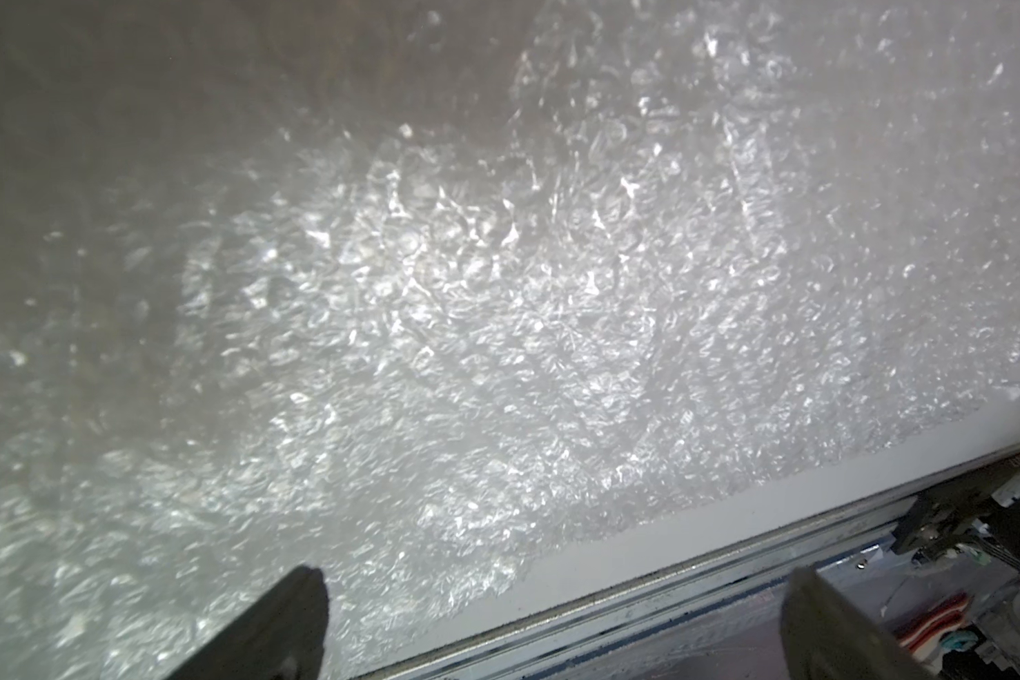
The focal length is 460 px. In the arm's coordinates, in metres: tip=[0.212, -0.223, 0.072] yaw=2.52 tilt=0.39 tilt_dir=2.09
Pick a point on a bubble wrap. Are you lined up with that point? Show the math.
Bubble wrap: at (421, 246)
Where the gripper would land: (488, 395)
Error right in the picture ≈ -0.011 m
Error up in the picture ≈ 0.048 m
Picture right, in the arm's axes = (cos(yaw), sin(yaw)) = (cos(2.52), sin(2.52)) = (-0.813, 0.582)
Picture up, in the arm's axes = (-sin(yaw), cos(yaw)) = (-0.582, -0.813)
Move = error right × picture right + error up × picture up = -0.011 × (-0.813, 0.582) + 0.048 × (-0.582, -0.813) = (-0.019, -0.045) m
New position = tip + move = (0.212, -0.223) + (-0.019, -0.045) = (0.193, -0.268) m
Distance to move = √((-0.019)² + (-0.045)²) = 0.049 m
Lined up (within 0.02 m)? 0.049 ≥ 0.02, so no
